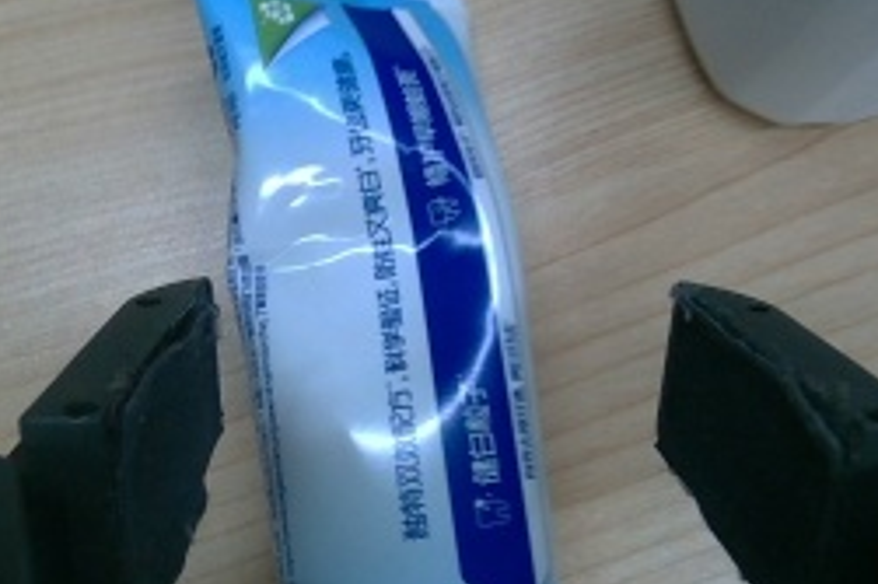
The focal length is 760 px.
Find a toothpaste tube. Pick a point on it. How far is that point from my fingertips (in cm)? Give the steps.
Where the fingertips would meet: at (436, 341), depth: about 11.4 cm
Toothpaste tube: at (372, 267), depth: about 11.7 cm
Forward = object depth - fingertip depth = 11.7 - 11.4 = 0.3 cm
Right of the fingertips: about -0.9 cm
Down from the fingertips: about -1.1 cm
Distance = sqrt(forward^2 + right^2 + down^2) = sqrt(0.3^2 + (-0.9)^2 + (-1.1)^2) = 1.5 cm
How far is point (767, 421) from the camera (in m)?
0.08
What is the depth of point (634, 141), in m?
0.15
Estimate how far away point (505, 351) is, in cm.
11.5
